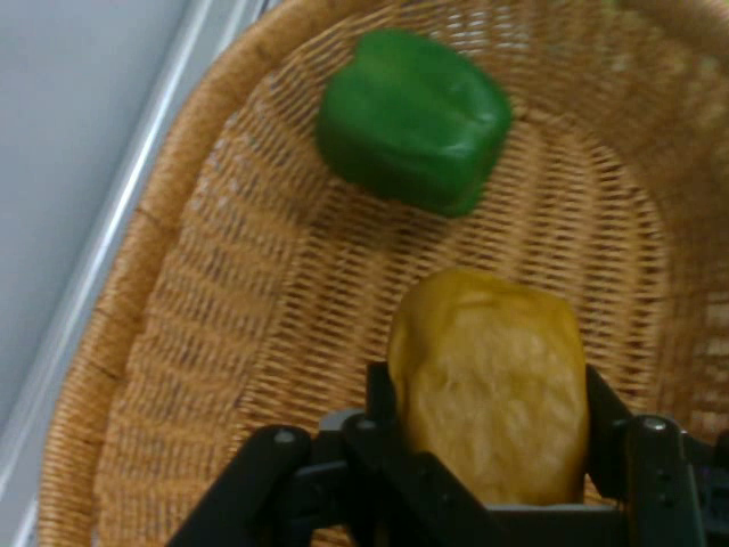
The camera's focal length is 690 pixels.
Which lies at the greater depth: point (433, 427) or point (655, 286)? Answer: point (655, 286)
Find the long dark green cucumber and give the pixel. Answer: Not found.
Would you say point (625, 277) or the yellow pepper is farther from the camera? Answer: point (625, 277)
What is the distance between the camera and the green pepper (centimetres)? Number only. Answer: 27.5
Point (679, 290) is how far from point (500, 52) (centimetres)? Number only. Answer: 13.2
